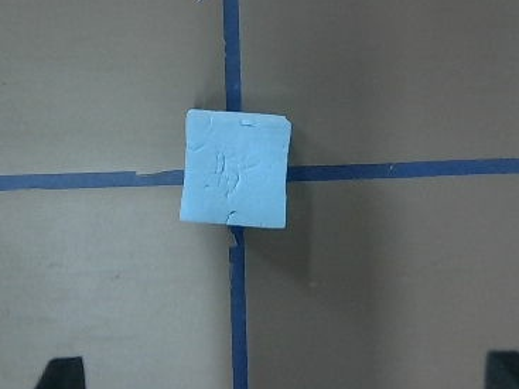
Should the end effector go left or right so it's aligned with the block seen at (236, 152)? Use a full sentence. Relative to the gripper, the block seen at (236, 152) is on the left.
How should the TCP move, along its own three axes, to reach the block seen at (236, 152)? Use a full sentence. The fingertips will meet the block seen at (236, 152) after a gripper-frame move of 0.010 m left, 0.024 m up and 0.205 m forward.
